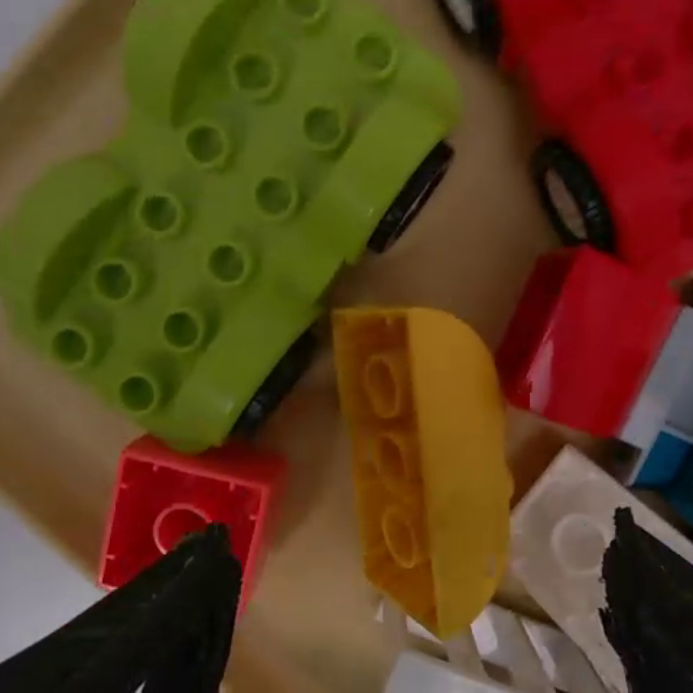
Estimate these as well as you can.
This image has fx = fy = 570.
- I'm aiming for the small red block seen at (x=186, y=514): left or right from here?
- Left.
- Tell me whether the yellow curved block seen at (x=439, y=462) is above or below the gripper axis in the wrist view, and how far.
- Up by 1.0 cm.
- How far sideways must you move the gripper to be aligned with the yellow curved block seen at (x=439, y=462)?
- Right by 0.4 cm.
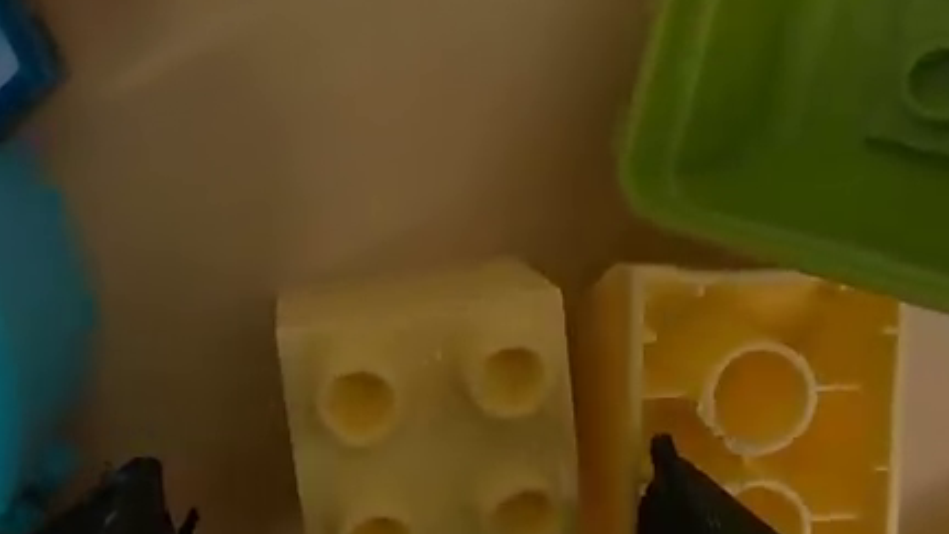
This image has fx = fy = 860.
- I'm aiming for the green tub seen at (x=906, y=148): left or right from here?
- Right.
- Tell me whether the green tub seen at (x=906, y=148) is above or below the gripper axis in the wrist view, and how far.
- Up by 3.2 cm.
- How far sideways must you move the gripper to be aligned with the darker yellow block seen at (x=862, y=412)?
- Right by 5.6 cm.
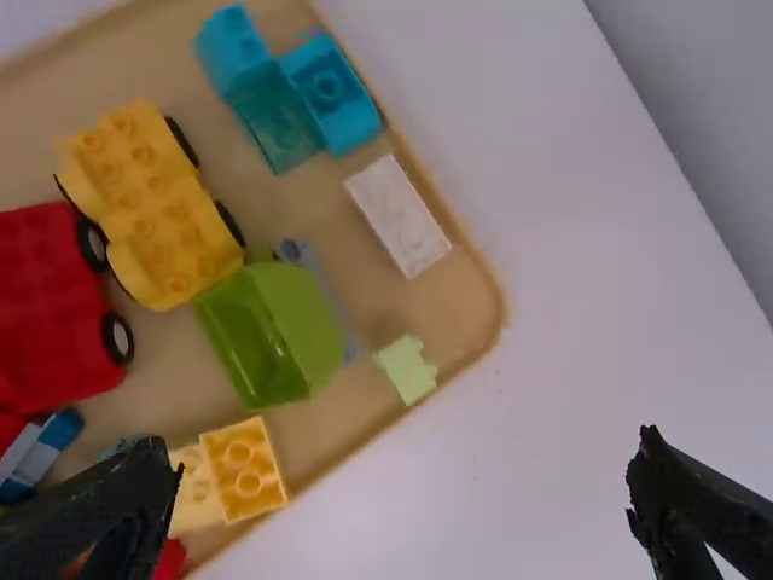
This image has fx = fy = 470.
- I'm aiming for the green hollow block seen at (x=271, y=334): left or right from here?
- Left.
- How far sideways must you move the gripper to be aligned with the tiny pale green block seen at (x=408, y=369)?
- Right by 0.6 cm.
